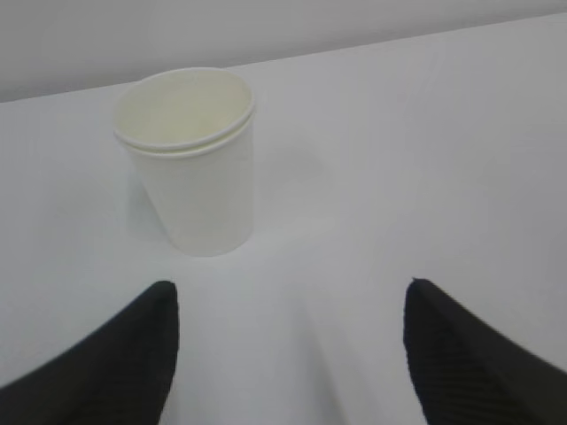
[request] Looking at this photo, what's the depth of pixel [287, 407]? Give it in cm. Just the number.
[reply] 18.5
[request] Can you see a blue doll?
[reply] no
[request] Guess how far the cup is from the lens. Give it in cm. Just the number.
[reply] 19.8
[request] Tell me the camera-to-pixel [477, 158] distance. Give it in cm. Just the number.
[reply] 30.3
